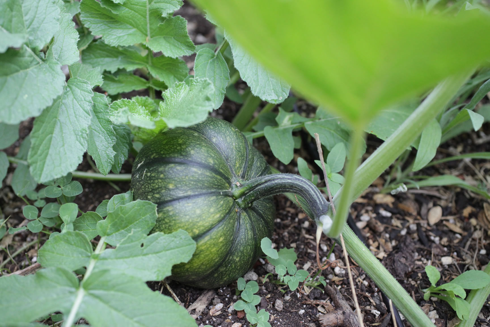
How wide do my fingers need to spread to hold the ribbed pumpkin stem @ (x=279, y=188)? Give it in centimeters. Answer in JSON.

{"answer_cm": 2.1}

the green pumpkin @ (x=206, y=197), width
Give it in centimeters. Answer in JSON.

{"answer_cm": 17.1}

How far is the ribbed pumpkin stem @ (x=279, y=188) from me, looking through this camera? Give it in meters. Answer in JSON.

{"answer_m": 0.561}

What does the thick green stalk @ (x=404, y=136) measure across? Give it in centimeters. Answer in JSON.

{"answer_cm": 2.0}

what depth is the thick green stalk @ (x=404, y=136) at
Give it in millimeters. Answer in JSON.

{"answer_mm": 526}

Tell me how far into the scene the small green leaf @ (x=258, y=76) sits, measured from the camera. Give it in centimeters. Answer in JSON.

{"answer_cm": 58.2}

